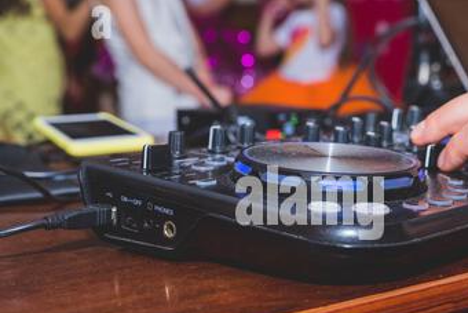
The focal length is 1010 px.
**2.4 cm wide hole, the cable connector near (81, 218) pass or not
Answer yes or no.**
Yes.

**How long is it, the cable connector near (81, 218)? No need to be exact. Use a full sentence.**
The longest measurement of the cable connector near (81, 218) is around 5 cm.

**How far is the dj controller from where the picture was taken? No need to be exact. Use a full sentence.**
Judging by eye, the dj controller is 65 cm from the camera.

